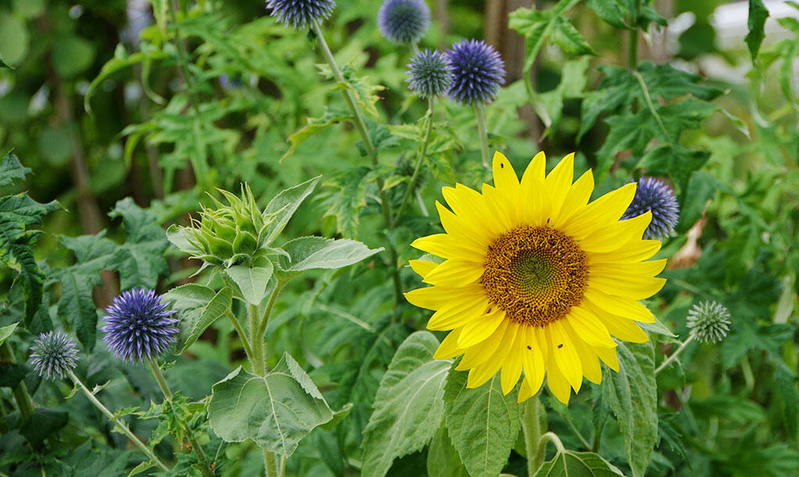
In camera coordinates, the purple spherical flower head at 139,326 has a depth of 642mm.
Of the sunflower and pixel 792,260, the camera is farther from pixel 792,260.
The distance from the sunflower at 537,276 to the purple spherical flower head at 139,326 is 249mm.
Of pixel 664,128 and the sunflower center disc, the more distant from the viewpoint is pixel 664,128.
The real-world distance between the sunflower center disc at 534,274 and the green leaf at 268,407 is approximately 180mm.
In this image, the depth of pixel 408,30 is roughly 878mm.
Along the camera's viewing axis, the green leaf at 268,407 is 606mm out.
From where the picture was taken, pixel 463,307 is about 626mm away.
